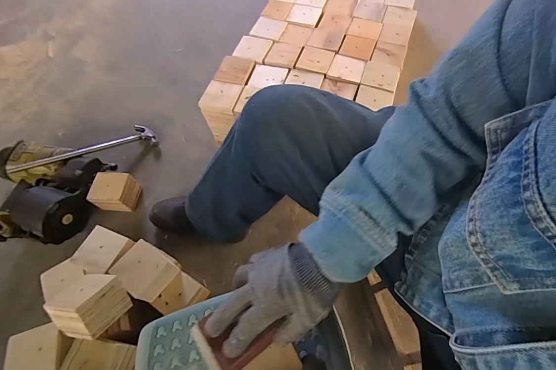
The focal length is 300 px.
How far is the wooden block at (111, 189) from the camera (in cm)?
87.2
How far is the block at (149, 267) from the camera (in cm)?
69.4
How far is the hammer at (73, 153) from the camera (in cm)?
91.9
